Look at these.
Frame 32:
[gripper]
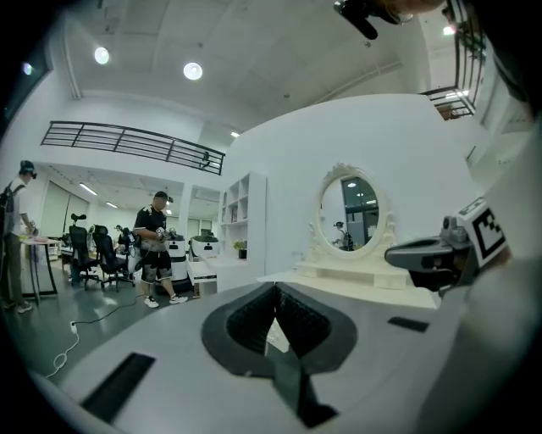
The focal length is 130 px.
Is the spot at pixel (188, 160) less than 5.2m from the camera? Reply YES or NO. YES
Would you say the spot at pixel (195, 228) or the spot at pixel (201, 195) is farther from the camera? the spot at pixel (195, 228)
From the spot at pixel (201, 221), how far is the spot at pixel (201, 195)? approx. 1.52m
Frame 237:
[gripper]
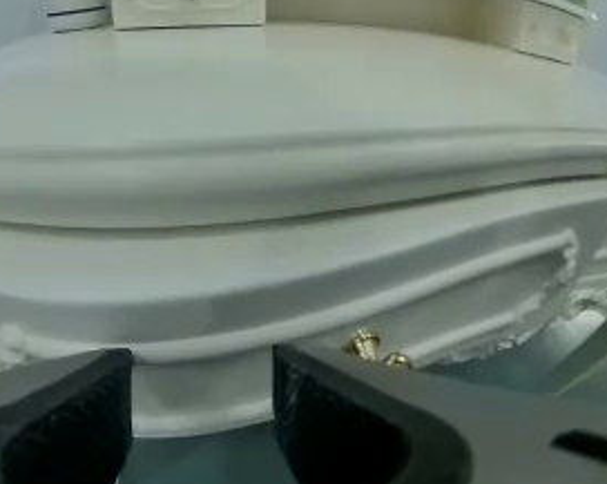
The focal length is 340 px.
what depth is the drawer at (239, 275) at approx. 0.10m
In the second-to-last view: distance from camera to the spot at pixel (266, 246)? approx. 1.54m
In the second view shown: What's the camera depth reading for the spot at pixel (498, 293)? approx. 0.16m
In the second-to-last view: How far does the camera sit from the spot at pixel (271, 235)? approx. 1.49m
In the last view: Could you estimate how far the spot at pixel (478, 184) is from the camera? approx. 0.14m
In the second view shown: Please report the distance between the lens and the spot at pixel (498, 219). approx. 0.14m
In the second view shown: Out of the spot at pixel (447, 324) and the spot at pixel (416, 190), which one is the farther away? the spot at pixel (447, 324)
